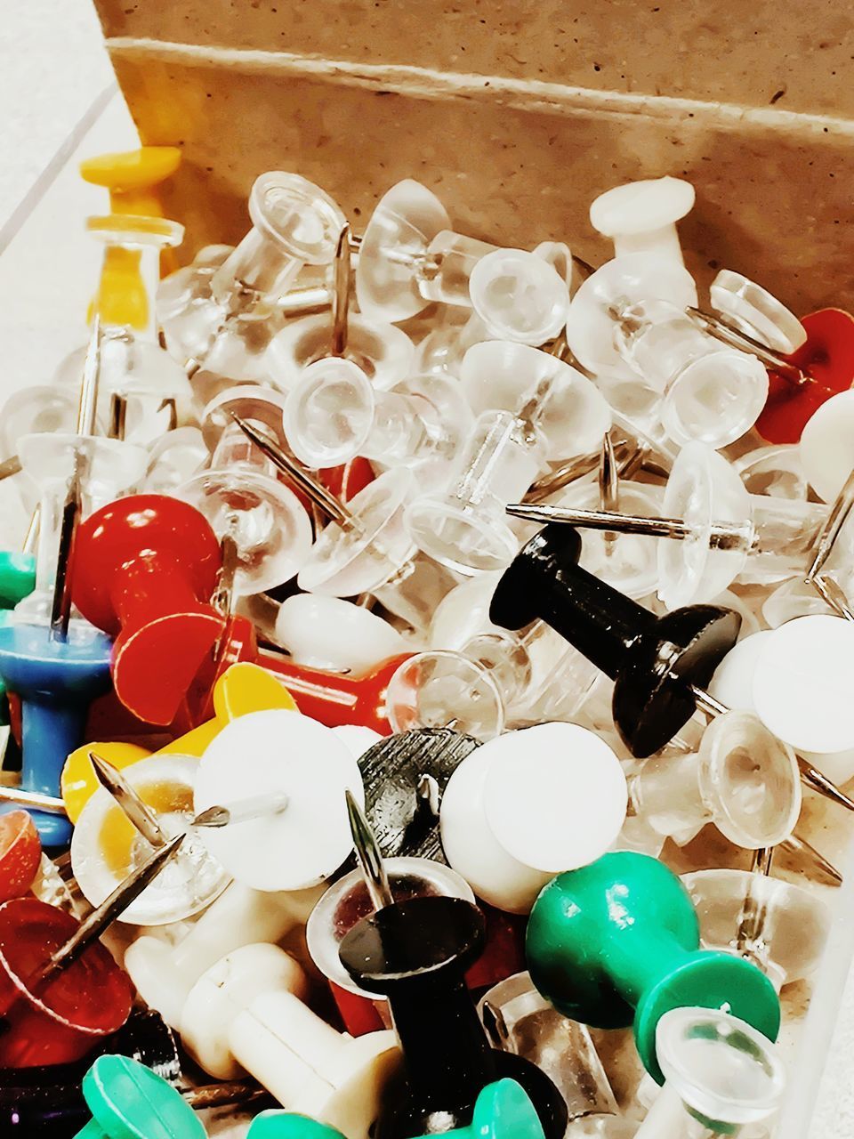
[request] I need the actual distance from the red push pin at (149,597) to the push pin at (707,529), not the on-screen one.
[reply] roughly 3.3cm
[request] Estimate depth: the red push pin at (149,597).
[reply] roughly 10.1cm
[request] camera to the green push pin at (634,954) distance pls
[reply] roughly 8.5cm
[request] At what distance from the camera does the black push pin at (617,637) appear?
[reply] roughly 9.7cm
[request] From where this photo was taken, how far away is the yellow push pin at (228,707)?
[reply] roughly 9.6cm
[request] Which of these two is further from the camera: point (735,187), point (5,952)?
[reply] point (735,187)
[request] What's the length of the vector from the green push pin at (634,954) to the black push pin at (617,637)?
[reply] roughly 2.0cm
